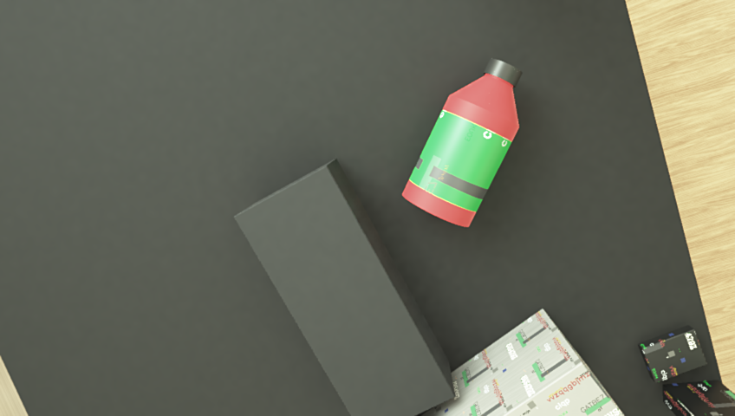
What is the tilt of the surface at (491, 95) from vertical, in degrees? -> 53°
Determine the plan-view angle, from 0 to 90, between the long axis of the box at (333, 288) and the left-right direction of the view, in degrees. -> 61°
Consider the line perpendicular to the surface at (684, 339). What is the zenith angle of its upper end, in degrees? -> 1°
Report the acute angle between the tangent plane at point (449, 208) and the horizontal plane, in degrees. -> 10°
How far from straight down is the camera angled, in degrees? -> 10°
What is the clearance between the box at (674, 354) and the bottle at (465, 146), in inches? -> 8 in
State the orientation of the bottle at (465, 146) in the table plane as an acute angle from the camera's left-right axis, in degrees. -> 65°
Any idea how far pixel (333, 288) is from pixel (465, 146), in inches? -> 6 in
